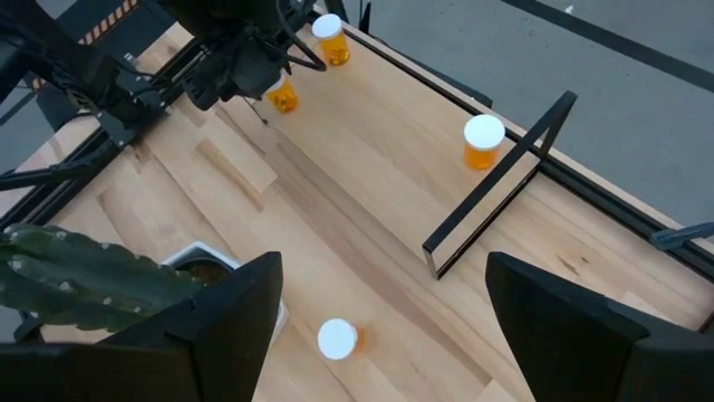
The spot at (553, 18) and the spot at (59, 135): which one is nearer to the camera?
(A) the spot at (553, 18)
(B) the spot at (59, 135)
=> (B) the spot at (59, 135)
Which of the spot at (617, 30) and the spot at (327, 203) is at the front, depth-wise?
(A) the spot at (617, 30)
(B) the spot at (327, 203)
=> (B) the spot at (327, 203)
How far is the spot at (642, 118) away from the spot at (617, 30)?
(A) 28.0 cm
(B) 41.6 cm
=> (B) 41.6 cm
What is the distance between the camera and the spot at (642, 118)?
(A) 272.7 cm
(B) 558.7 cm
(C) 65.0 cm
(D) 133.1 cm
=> (D) 133.1 cm
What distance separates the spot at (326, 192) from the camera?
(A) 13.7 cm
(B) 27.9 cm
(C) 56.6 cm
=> (C) 56.6 cm
